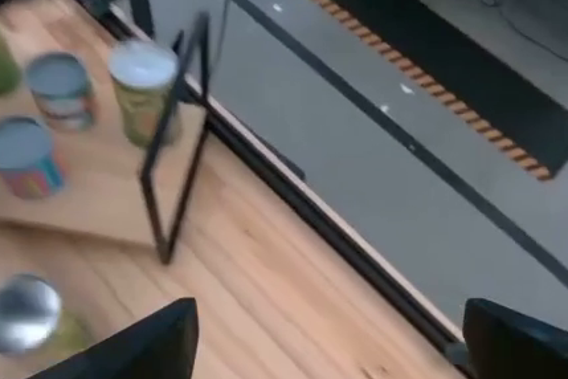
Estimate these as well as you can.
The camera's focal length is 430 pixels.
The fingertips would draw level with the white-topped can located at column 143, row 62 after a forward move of 14.6 in.
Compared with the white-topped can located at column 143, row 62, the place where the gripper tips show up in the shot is lower.
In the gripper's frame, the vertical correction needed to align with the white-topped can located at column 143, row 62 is 2.8 in up.
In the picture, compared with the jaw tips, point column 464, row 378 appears lower.
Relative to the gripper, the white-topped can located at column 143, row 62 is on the left.
